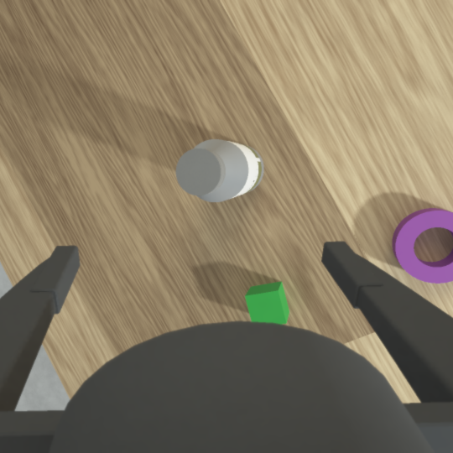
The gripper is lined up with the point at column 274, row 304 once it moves 7.6 centimeters to the right and 12.9 centimeters down.
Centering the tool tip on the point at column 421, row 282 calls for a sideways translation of 19.7 centimeters to the right.
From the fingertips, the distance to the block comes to 21.4 centimeters.
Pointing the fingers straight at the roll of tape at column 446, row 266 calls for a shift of 20.2 centimeters to the right and 8.0 centimeters down.
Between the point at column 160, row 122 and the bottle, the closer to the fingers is the bottle.
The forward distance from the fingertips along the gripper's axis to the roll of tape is 13.1 centimeters.
